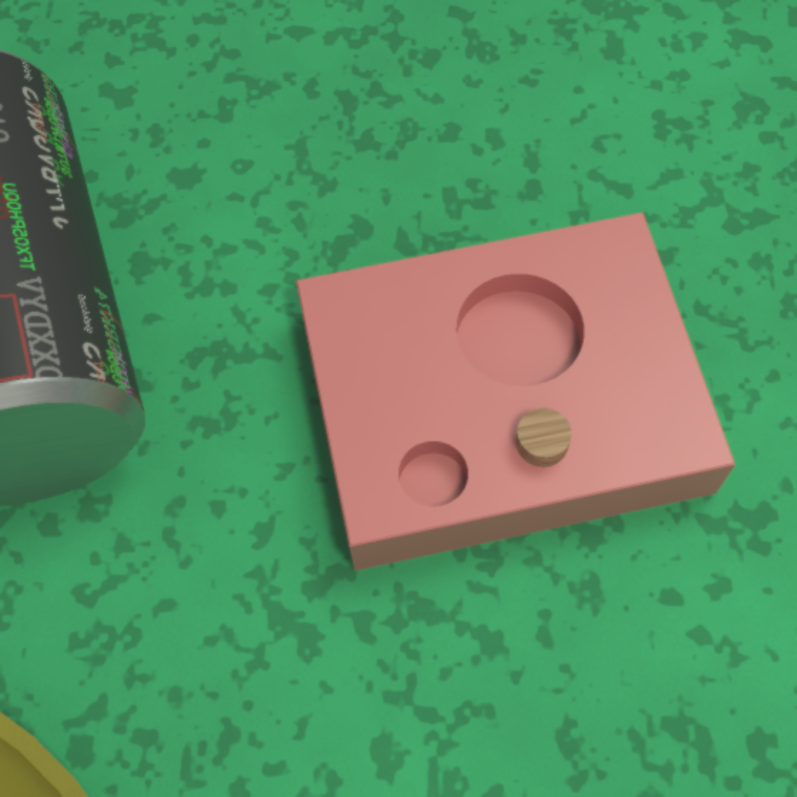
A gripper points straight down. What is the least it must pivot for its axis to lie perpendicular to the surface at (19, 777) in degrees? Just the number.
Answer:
28
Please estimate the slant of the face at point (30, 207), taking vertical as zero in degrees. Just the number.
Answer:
50
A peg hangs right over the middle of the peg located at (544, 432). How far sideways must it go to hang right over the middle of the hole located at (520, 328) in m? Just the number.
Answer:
0.04
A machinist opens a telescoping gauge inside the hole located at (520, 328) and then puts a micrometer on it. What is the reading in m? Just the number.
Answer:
0.04
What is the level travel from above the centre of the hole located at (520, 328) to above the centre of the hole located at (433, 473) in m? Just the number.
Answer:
0.05
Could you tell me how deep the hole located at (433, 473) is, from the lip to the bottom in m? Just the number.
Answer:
0.01
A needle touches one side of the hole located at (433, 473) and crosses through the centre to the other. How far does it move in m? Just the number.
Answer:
0.02
